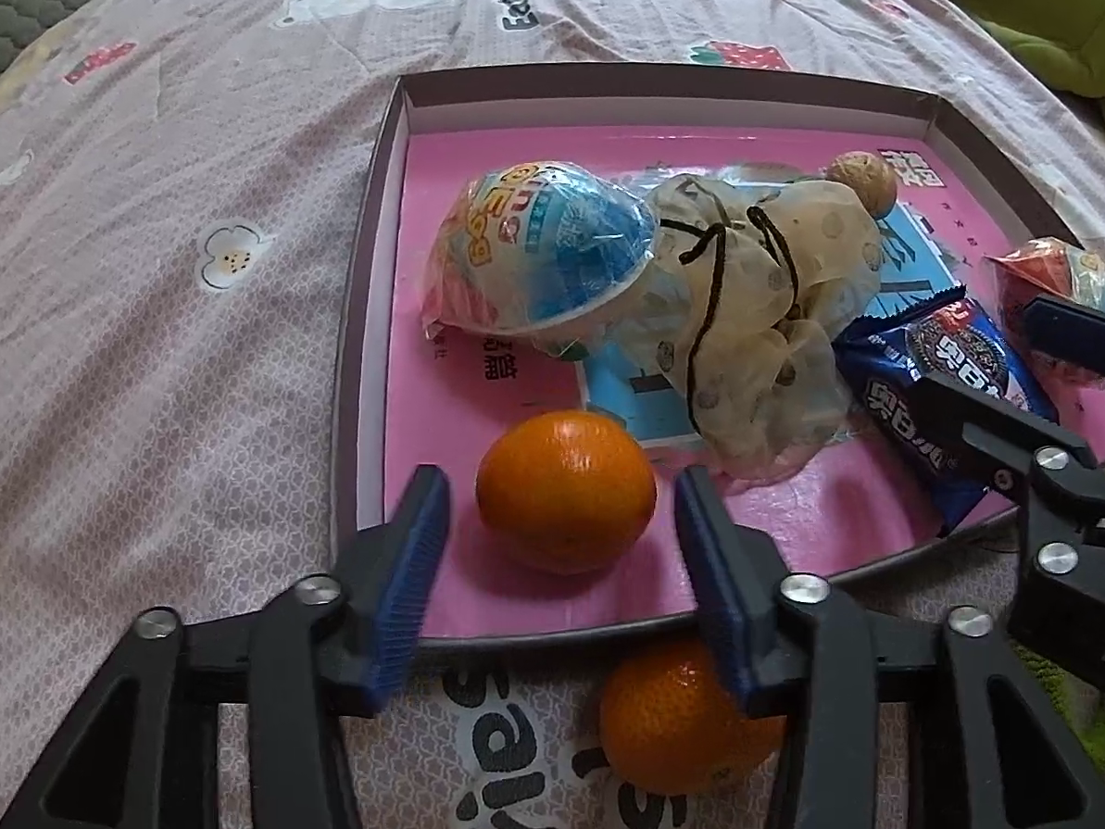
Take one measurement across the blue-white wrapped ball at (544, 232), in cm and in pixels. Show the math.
True size ≈ 4.6 cm
Edge pixels: (532, 340), (553, 162)
Size in pixels = √((553 − 532)² + (340 − 162)²) = 179 px
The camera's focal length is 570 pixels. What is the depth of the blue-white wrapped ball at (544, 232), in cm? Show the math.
Depth = focal length × true size / size in pixels = 570 × 4.6 / 179 = 14.6 cm
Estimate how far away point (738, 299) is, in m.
0.135
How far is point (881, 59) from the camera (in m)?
0.349
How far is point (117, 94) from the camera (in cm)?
26.7
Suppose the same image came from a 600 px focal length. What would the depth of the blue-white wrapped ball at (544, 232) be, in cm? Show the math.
Depth = focal length × true size / size in pixels = 600 × 4.6 / 179 = 15.4 cm
